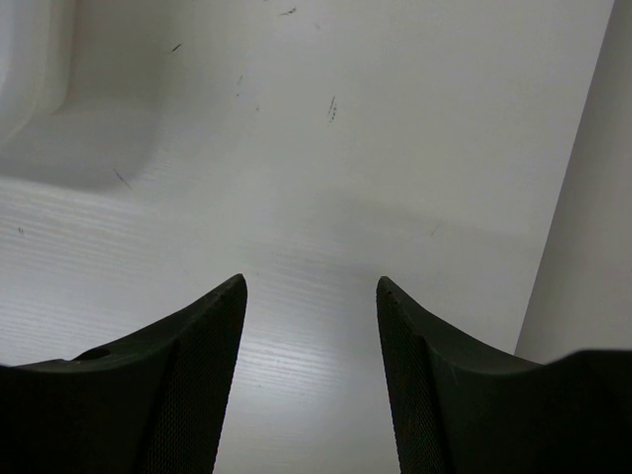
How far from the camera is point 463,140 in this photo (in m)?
0.332

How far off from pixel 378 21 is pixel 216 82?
136mm

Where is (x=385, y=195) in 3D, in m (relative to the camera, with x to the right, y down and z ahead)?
(0.057, -0.034, 0.320)

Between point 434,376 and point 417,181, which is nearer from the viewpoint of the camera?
point 434,376

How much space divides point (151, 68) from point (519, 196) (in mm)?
321

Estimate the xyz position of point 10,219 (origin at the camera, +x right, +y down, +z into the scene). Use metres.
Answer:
(-0.202, -0.012, 0.260)

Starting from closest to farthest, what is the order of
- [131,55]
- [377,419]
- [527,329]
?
[131,55] → [377,419] → [527,329]

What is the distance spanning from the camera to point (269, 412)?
0.321 metres

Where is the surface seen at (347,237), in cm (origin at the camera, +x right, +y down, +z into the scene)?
(2.5, 0.1, 31.7)

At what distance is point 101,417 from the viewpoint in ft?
0.188

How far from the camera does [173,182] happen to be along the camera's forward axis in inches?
11.05

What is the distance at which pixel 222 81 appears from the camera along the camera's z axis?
280 millimetres

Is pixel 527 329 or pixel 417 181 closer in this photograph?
pixel 417 181

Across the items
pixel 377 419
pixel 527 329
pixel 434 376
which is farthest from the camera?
pixel 527 329

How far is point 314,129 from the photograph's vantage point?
0.984ft

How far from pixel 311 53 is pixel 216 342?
25.1 centimetres

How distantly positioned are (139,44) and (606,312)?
0.424 m

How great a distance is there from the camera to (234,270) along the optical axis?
0.299m

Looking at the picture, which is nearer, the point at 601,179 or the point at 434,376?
the point at 434,376

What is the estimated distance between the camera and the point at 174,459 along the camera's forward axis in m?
0.083

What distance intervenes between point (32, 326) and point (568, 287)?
44.6 centimetres

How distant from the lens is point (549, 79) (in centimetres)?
34.5

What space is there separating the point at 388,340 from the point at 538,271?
1.028 feet
